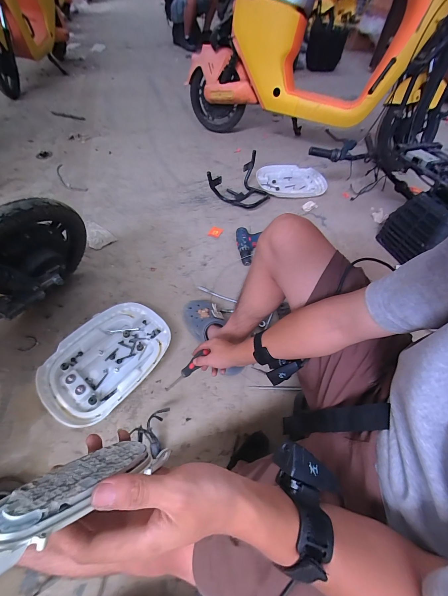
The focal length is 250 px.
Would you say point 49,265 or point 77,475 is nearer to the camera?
point 77,475

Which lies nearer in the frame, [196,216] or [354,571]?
[354,571]

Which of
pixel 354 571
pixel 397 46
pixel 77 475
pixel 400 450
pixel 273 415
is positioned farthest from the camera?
pixel 397 46

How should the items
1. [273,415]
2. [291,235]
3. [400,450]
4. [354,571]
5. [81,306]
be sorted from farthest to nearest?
[81,306]
[273,415]
[291,235]
[400,450]
[354,571]

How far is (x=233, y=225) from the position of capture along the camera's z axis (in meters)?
1.148

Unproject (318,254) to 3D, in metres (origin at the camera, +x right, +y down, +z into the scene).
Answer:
(0.161, -0.074, 0.429)

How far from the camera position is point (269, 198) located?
1266 mm

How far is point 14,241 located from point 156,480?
2.252 feet

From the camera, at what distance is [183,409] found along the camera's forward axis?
26.51 inches

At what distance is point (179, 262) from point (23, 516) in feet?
2.901

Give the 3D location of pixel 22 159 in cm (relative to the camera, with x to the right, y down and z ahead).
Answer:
(-109.1, -74.9, 136.4)

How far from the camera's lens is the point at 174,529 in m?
0.180

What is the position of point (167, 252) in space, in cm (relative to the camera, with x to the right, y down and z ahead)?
(-22.8, -18.6, 102.3)

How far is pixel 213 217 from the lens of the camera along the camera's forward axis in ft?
3.880

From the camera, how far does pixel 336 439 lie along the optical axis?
372 millimetres

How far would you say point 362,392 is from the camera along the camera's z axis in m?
0.387

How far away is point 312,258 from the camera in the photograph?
16.95 inches

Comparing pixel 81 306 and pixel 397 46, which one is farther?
pixel 397 46

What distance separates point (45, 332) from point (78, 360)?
0.523 feet

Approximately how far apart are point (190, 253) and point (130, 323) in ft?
1.250

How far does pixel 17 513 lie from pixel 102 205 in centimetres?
125.2

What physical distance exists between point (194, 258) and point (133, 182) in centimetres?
63.3

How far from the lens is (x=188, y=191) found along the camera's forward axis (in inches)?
51.44
